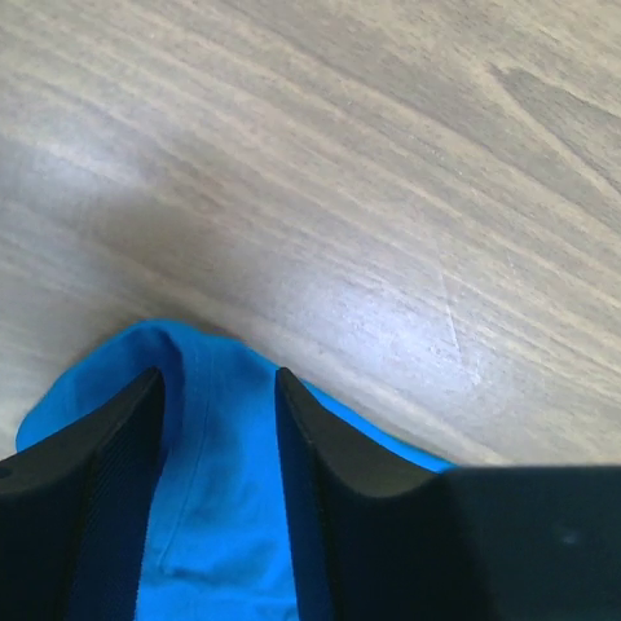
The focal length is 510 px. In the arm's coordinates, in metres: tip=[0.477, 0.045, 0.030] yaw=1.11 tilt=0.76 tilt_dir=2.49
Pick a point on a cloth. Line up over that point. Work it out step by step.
Cloth: at (217, 555)
Spot straight below the gripper: (213, 365)
Offset right in the image: about 0.002 m
Offset up in the image: about -0.066 m
Image right, in the arm's axes = (cos(yaw), sin(yaw)) = (cos(1.11), sin(1.11)) = (0.445, 0.896)
Image up, in the arm's axes = (-sin(yaw), cos(yaw)) = (-0.896, 0.445)
Move = offset right * image right + offset up * image up = 0.002 * (0.445, 0.896) + (-0.066) * (-0.896, 0.445) = (0.060, -0.028) m
Goal = tip + move = (0.477, 0.045) + (0.060, -0.028) = (0.537, 0.017) m
Length of the move = sqrt(0.060^2 + (-0.028)^2) = 0.066 m
Lined up already (within 0.02 m)? 0.066 >= 0.02, so no
